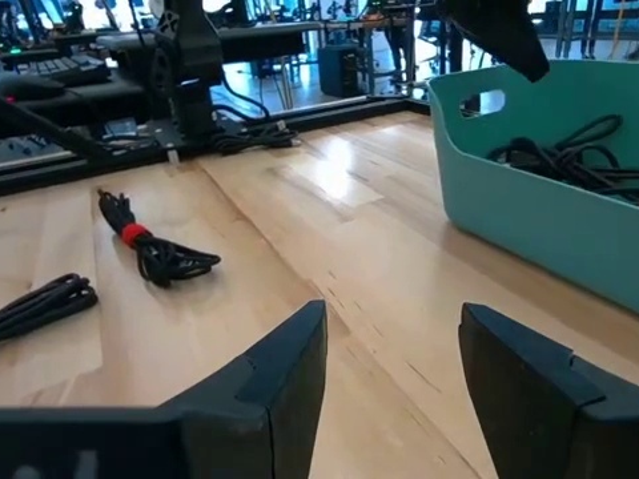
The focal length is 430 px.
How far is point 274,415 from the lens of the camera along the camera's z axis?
0.205 feet

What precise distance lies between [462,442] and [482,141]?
0.282m

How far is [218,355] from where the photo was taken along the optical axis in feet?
0.882

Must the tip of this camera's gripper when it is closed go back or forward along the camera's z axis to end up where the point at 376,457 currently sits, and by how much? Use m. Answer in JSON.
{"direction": "forward", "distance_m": 0.088}

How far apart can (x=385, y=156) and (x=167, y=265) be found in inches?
13.12

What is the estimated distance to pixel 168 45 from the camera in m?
0.580

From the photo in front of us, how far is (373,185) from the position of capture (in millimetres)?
485

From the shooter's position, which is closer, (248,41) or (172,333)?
(172,333)

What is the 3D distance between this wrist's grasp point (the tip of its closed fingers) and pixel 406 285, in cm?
20.9

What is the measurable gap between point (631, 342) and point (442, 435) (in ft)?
0.433

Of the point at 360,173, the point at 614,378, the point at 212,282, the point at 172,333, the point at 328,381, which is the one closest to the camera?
the point at 614,378

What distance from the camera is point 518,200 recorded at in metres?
0.300

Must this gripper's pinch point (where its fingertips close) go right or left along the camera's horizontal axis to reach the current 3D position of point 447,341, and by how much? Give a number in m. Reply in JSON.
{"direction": "right", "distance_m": 0.057}

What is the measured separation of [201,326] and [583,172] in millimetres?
321

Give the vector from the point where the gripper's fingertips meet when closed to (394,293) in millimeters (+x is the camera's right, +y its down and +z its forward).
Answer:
(34, 19, 197)

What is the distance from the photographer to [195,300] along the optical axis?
324 millimetres

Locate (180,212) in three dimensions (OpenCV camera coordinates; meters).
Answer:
(-0.145, -0.029, 0.471)

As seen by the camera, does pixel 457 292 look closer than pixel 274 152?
Yes

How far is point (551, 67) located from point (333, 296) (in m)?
0.303

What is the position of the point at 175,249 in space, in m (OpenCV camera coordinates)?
(-0.115, 0.008, 0.359)

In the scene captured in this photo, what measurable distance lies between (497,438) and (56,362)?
282mm

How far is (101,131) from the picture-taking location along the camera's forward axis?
2.951 ft

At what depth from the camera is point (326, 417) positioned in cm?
21.8

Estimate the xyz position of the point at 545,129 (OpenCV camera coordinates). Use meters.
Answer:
(0.218, -0.106, 0.400)

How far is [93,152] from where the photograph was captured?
600 mm

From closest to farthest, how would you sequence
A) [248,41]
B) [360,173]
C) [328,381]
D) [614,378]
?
1. [614,378]
2. [328,381]
3. [360,173]
4. [248,41]

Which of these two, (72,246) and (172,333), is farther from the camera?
(72,246)
